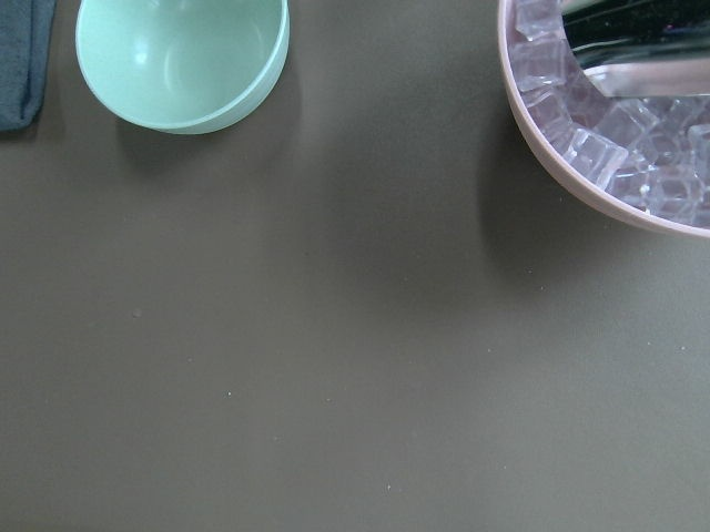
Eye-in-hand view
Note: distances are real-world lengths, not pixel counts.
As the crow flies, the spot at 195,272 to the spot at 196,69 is fourteen centimetres.
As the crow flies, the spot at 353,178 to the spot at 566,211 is thirteen centimetres.
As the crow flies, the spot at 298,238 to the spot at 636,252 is twenty-one centimetres.
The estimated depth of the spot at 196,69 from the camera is thirty-five centimetres.
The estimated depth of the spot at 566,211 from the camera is thirty-one centimetres.
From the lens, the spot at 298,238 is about thirty-four centimetres away.
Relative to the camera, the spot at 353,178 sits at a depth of thirty-four centimetres.
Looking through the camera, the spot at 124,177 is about thirty-six centimetres away.
